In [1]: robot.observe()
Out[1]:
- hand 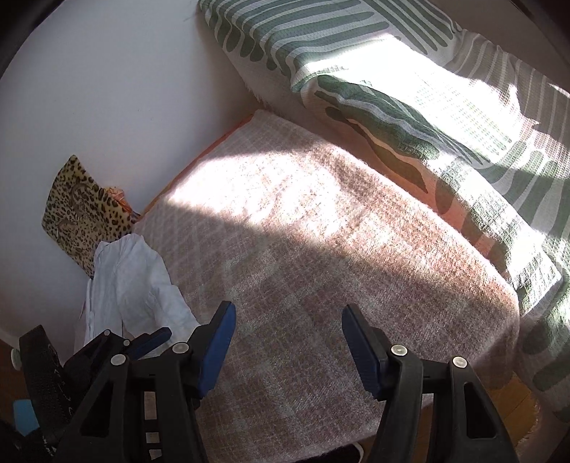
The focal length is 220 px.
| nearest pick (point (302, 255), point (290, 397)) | Point (290, 397). |
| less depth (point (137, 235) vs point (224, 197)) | Point (224, 197). |
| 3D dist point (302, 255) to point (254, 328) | 0.07 m. |
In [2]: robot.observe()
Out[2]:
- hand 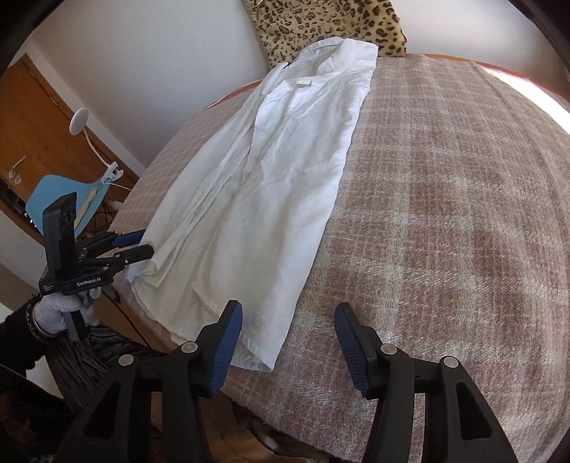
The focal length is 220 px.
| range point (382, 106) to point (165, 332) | 0.36 m. |
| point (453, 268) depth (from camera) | 0.11 m. |
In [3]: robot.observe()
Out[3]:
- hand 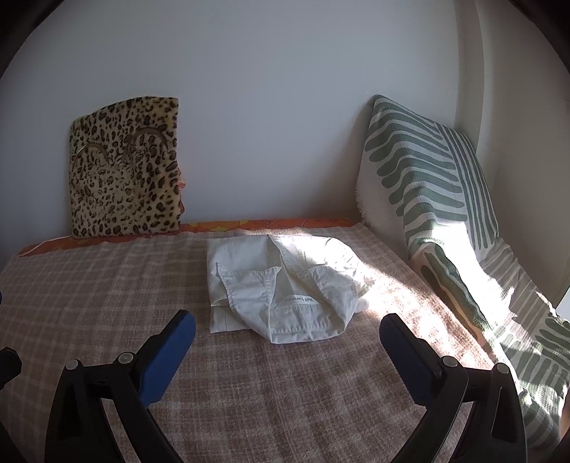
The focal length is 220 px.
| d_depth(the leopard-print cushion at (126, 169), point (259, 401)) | 0.26 m. |
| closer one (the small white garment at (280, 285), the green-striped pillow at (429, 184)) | The small white garment. |
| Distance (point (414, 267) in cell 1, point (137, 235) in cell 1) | 0.56 m. |
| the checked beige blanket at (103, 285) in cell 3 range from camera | 0.30 m. |
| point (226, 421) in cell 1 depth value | 0.13 m. |
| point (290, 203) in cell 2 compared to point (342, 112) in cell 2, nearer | Point (290, 203) in cell 2. |
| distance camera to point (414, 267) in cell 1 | 0.13 m. |
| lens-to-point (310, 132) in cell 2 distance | 0.23 m. |
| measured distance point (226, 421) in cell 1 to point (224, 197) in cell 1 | 0.28 m. |
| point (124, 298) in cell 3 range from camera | 0.29 m. |
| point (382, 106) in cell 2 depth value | 0.23 m. |
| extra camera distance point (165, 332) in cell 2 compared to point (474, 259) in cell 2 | 0.08 m. |
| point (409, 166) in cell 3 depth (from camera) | 0.51 m. |
